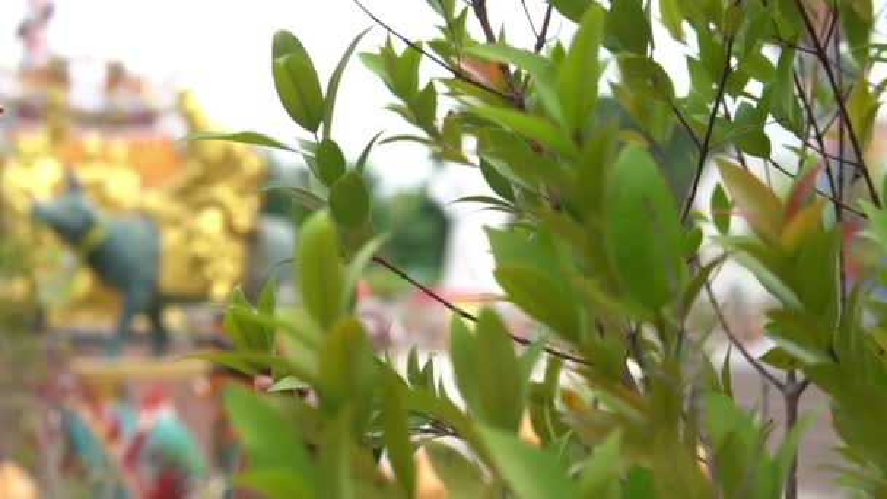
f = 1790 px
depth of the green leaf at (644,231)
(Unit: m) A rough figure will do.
0.63 metres.
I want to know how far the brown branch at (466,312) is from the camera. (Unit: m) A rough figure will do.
0.79 metres.
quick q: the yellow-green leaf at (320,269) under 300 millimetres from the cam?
No.
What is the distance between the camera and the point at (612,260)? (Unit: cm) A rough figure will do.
63 centimetres.
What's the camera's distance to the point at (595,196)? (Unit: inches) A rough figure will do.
25 inches.
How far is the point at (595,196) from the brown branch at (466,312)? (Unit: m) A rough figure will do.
0.17 metres.
